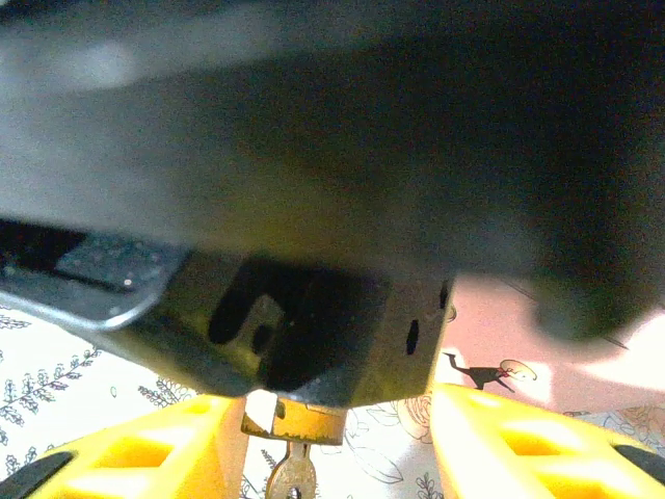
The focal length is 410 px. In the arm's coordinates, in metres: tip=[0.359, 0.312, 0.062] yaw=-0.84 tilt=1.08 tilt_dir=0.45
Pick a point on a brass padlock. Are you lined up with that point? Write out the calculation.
Brass padlock: pixel (293, 421)
Where the gripper would land if lowered vertically: (340, 403)
Gap right in the image ≈ -0.015 m
Gap up in the image ≈ -0.006 m
Image right, in the arm's axes = (cos(yaw), sin(yaw)) = (cos(-0.84), sin(-0.84)) = (0.667, -0.745)
Image up, in the arm's axes = (-sin(yaw), cos(yaw)) = (0.745, 0.667)
Move = gap right × image right + gap up × image up = -0.015 × (0.667, -0.745) + (-0.006) × (0.745, 0.667) = (-0.014, 0.007) m
Target = tip + move = (0.359, 0.312) + (-0.014, 0.007) = (0.345, 0.319) m
Distance to move = √((-0.014)² + 0.007²) = 0.016 m
Lined up (within 0.02 m)? 0.016 < 0.02, so yes
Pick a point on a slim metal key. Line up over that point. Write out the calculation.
Slim metal key: pixel (292, 481)
Where the gripper would land if lowered vertically: (340, 403)
Gap right in the image ≈ -0.010 m
Gap up in the image ≈ -0.016 m
Image right, in the arm's axes = (cos(yaw), sin(yaw)) = (cos(-0.84), sin(-0.84)) = (0.667, -0.745)
Image up, in the arm's axes = (-sin(yaw), cos(yaw)) = (0.745, 0.667)
Move = gap right × image right + gap up × image up = -0.010 × (0.667, -0.745) + (-0.016) × (0.745, 0.667) = (-0.019, -0.003) m
Target = tip + move = (0.359, 0.312) + (-0.019, -0.003) = (0.340, 0.309) m
Distance to move = √((-0.019)² + (-0.003)²) = 0.019 m
Lined up already (within 0.02 m)? 0.019 < 0.02, so yes
